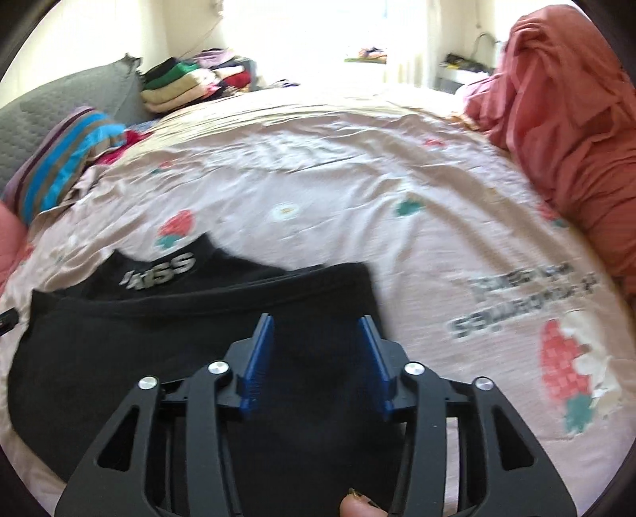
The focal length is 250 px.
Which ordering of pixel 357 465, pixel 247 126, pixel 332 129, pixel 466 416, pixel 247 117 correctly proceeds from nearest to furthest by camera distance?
1. pixel 466 416
2. pixel 357 465
3. pixel 332 129
4. pixel 247 126
5. pixel 247 117

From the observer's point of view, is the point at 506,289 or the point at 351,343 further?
the point at 506,289

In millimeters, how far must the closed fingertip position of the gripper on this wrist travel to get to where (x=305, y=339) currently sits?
26

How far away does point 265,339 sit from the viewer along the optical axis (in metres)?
0.10

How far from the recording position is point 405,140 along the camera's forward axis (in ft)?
1.24

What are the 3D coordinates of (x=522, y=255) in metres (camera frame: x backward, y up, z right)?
(-0.199, 0.006, 0.228)

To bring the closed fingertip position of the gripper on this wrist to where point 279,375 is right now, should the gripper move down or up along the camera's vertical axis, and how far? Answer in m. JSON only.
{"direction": "down", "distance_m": 0.033}

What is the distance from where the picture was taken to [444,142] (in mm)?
423

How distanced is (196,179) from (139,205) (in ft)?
0.37

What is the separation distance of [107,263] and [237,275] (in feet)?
0.59

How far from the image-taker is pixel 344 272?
175 millimetres

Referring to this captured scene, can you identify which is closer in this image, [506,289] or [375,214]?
[506,289]

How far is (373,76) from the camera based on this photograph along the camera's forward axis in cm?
199.7

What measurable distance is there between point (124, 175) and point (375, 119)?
2.014 ft

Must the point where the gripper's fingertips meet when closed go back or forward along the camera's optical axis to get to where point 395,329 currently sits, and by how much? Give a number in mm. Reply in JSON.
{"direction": "forward", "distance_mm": 39}

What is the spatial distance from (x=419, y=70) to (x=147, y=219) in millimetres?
2876

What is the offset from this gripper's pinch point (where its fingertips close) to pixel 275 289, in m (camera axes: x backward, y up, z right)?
(-0.039, 0.017, -0.029)

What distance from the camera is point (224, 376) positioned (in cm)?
6.9

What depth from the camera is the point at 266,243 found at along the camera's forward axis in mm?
249

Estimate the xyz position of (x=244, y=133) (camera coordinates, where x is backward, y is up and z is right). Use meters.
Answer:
(-0.479, 0.286, -0.161)

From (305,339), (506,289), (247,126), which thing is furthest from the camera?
(247,126)

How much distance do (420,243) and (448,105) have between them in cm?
100.3

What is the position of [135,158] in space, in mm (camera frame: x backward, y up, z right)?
(-475, 274, -483)

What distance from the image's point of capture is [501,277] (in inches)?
7.37

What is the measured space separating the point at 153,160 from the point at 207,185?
0.27 meters

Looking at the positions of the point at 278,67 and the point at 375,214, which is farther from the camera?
the point at 278,67

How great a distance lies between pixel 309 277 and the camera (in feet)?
0.57
